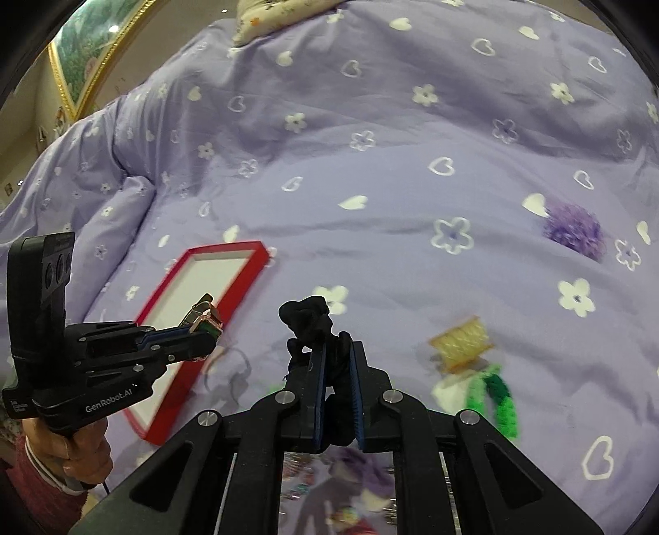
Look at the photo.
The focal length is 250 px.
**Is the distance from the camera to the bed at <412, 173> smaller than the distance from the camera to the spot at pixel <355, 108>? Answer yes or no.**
yes

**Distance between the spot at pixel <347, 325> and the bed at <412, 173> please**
Around 243 mm.

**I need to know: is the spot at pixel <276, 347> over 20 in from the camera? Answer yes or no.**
no

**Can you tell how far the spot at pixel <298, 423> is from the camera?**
66 mm or so.

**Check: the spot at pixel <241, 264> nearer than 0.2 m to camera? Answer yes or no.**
no

